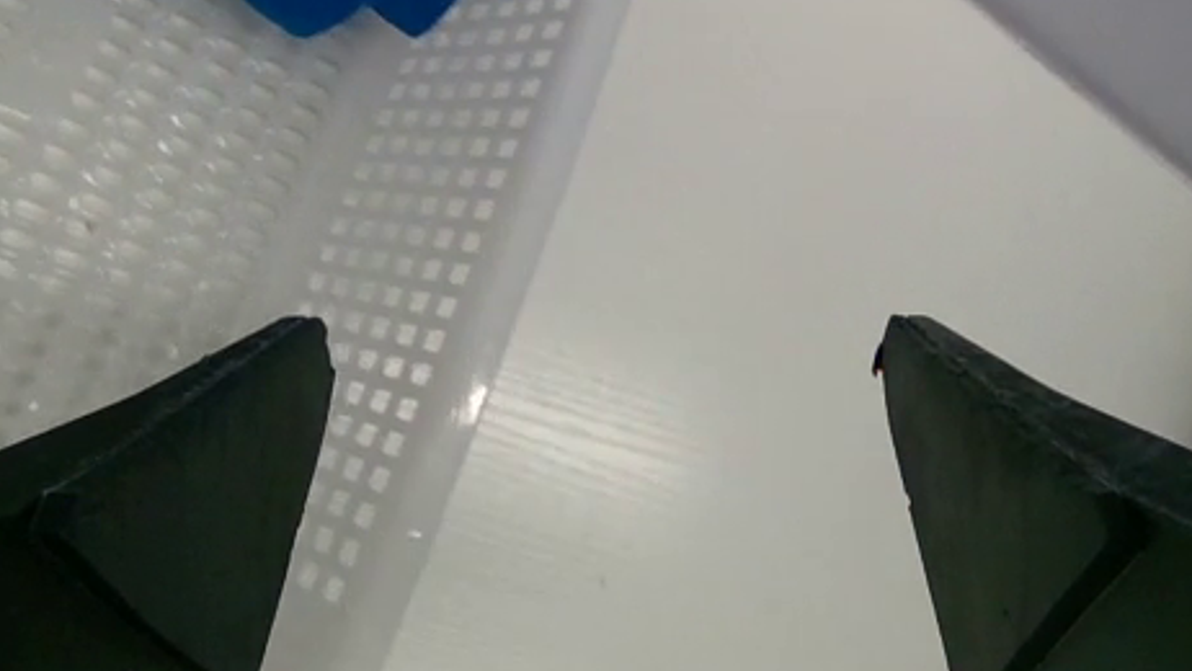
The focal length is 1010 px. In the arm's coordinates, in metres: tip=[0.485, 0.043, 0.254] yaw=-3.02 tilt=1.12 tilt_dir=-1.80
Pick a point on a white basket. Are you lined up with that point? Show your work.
White basket: pixel (548, 83)
Where the gripper would land if lowered vertically: (225, 341)
Gap right in the image ≈ 0.070 m
Gap up in the image ≈ 0.077 m
Image right, in the arm's axes = (cos(yaw), sin(yaw)) = (cos(-3.02), sin(-3.02)) = (-0.993, -0.121)
Image up, in the arm's axes = (-sin(yaw), cos(yaw)) = (0.121, -0.993)
Move = gap right × image right + gap up × image up = 0.070 × (-0.993, -0.121) + 0.077 × (0.121, -0.993) = (-0.060, -0.085) m
Goal = tip + move = (0.485, 0.043) + (-0.060, -0.085) = (0.425, -0.042) m
Length of the move = √((-0.060)² + (-0.085)²) = 0.104 m
Lined up (within 0.02 m)? 0.104 ≥ 0.02, so no
